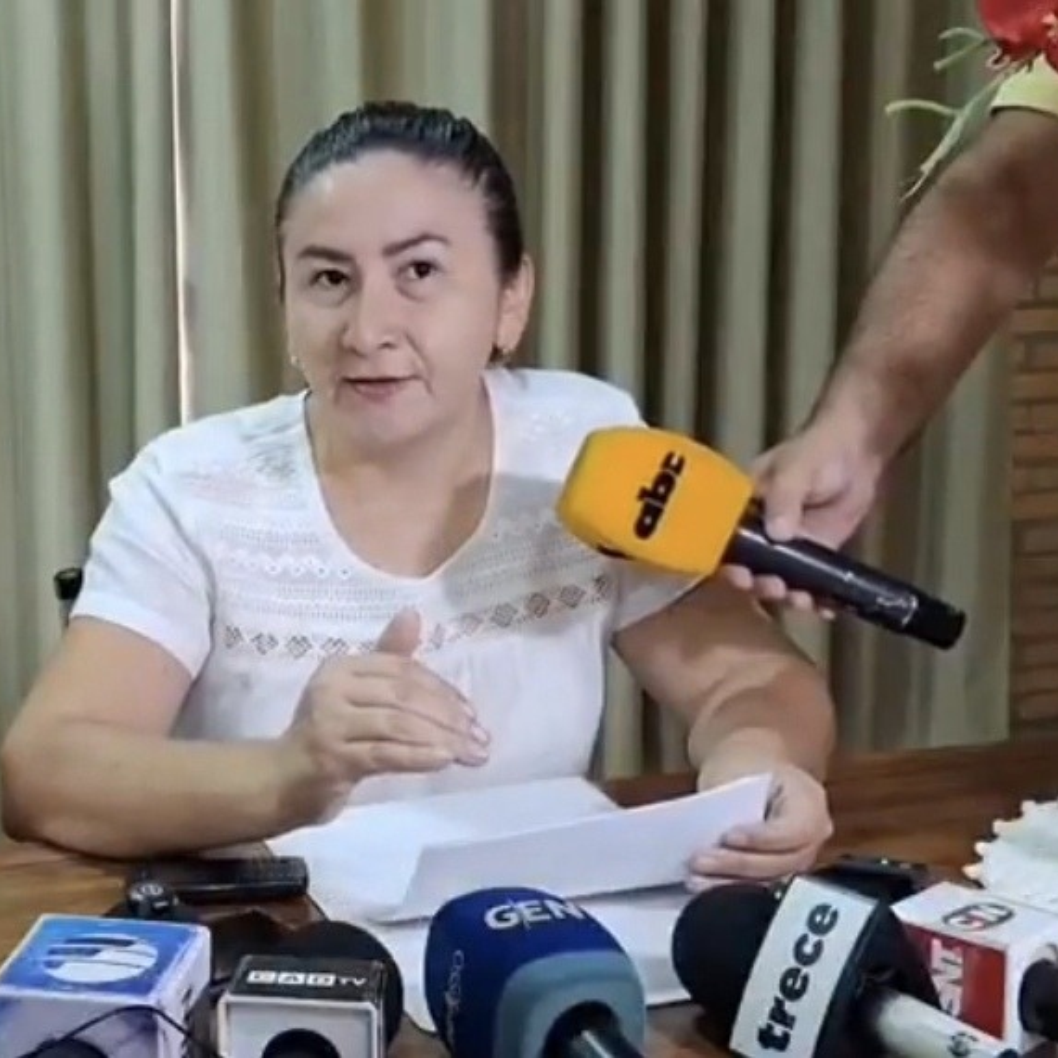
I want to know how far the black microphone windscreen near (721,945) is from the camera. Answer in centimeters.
It's about 134.8 cm away.
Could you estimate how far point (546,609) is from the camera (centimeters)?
178.8 cm or so.
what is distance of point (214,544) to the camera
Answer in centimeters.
Around 175.8 cm.
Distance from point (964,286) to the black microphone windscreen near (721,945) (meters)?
Estimated: 0.563 m.
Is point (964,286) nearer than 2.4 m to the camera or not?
yes
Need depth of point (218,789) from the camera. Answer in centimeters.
156.9 cm from the camera.
